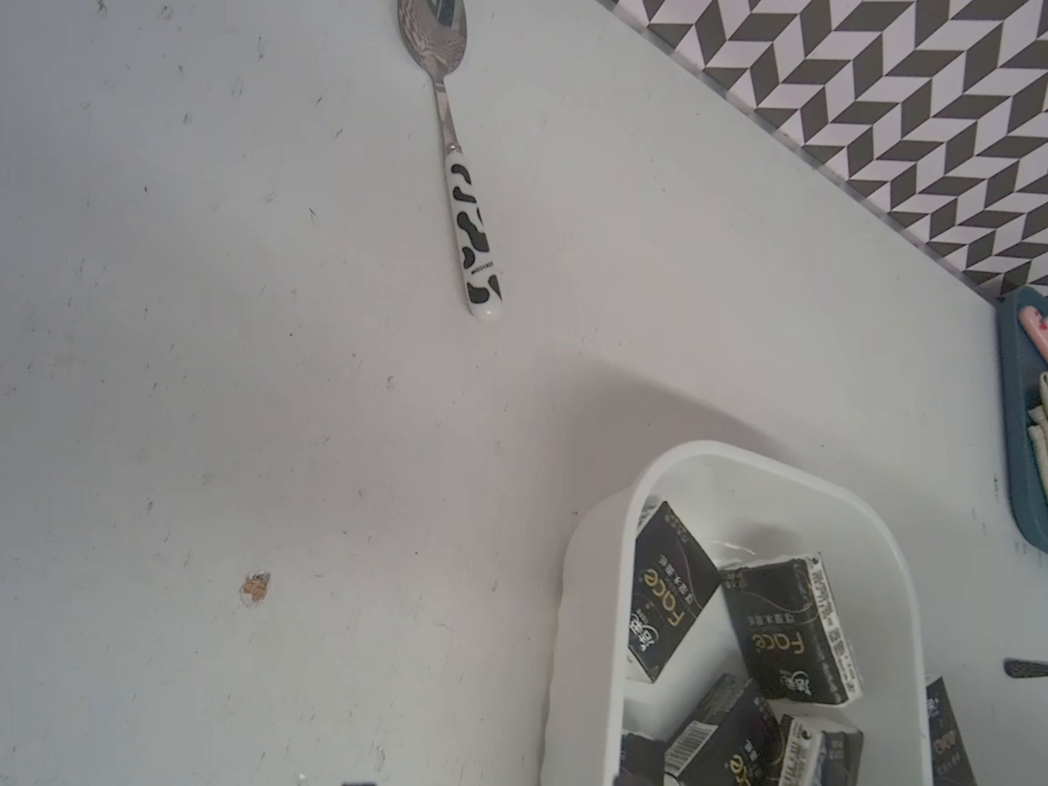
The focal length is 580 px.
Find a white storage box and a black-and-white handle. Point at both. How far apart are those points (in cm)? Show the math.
White storage box: pixel (754, 508), depth ~ 28.5 cm
Black-and-white handle: pixel (479, 268), depth ~ 28.3 cm
Offset in the image plane ~ 17.4 cm
Depth offset = 28.5 - 28.3 = 0.2 cm
Total distance = sqrt(offset in the image plane**2 + depth offset**2) = sqrt(17.4**2 + 0.2**2) = 17.4 cm
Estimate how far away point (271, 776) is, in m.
0.208
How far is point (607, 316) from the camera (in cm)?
32.5
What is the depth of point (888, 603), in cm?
27.9
